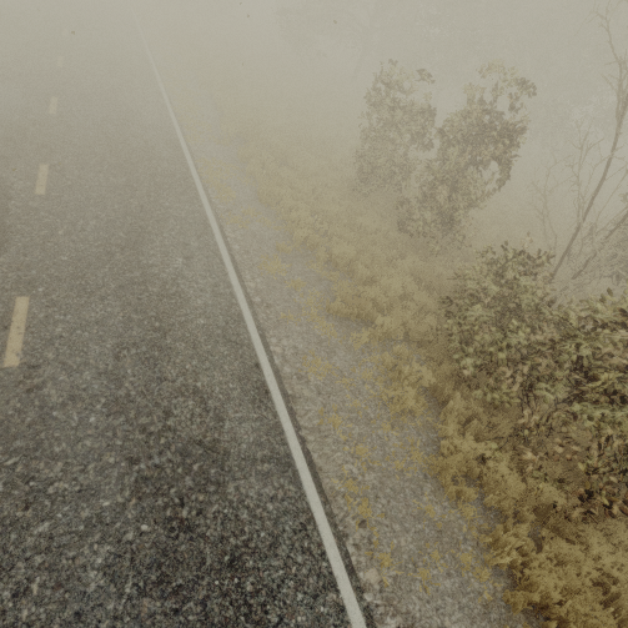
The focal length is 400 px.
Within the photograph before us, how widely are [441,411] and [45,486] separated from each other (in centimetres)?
630

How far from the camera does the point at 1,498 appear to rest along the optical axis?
4.31 metres

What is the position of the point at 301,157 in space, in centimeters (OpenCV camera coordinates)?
(-48, -608, 1599)

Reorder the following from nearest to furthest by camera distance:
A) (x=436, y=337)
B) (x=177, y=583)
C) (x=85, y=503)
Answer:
(x=177, y=583)
(x=85, y=503)
(x=436, y=337)

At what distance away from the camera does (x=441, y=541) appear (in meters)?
5.56

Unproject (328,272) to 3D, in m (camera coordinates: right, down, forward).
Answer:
(0.39, -1.03, 10.24)

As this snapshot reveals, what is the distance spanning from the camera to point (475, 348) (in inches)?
301

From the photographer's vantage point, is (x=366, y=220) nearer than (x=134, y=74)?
Yes

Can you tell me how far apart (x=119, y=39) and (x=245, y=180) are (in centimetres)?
1514

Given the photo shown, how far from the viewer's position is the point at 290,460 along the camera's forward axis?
572 centimetres

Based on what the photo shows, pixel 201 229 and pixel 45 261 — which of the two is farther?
pixel 201 229

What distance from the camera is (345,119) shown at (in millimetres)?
21119

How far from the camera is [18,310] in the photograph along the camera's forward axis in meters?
6.32

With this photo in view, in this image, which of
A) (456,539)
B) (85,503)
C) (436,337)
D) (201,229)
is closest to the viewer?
(85,503)

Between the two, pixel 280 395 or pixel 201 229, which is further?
pixel 201 229

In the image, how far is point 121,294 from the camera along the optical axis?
724 cm

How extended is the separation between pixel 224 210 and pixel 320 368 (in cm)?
591

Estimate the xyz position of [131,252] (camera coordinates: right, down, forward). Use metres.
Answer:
(-3.70, -1.22, 8.24)

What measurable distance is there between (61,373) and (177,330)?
186 cm

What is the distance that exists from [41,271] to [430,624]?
804 cm

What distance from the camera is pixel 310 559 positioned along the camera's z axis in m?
4.75

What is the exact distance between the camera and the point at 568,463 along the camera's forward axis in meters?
7.11
